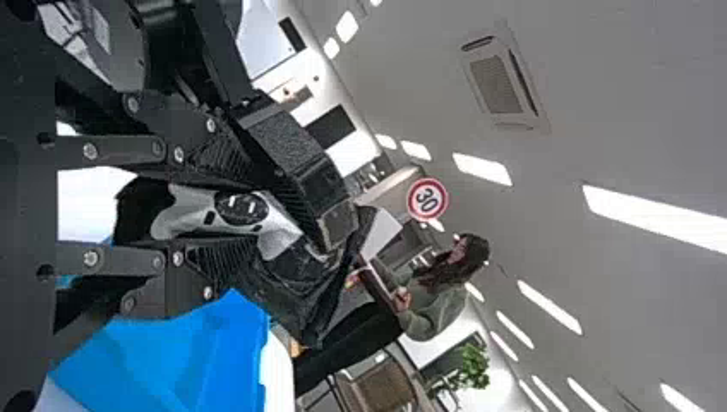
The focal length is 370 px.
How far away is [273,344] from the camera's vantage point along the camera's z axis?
2.358 ft

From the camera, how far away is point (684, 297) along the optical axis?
274.9 cm

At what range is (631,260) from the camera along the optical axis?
302.8cm

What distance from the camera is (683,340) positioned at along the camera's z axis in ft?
9.836

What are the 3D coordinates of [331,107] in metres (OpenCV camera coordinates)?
(-0.703, -1.851, 7.086)

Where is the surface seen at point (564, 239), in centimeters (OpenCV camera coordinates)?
(194.1, 34.5, 366.6)

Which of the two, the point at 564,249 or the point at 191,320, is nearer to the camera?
the point at 191,320

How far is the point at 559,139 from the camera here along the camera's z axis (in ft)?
9.712

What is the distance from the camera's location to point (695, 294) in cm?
264.5

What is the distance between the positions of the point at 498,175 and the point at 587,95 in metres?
1.691

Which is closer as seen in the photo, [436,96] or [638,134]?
[638,134]

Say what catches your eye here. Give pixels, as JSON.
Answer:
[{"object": "black package", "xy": [307, 297]}]

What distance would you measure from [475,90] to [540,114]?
2.631 feet

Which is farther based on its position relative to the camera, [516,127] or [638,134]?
[516,127]

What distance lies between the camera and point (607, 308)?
3683 mm

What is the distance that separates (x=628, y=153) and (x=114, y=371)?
115.72 inches

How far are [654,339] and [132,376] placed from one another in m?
4.218

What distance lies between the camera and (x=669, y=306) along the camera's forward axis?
293.5 centimetres
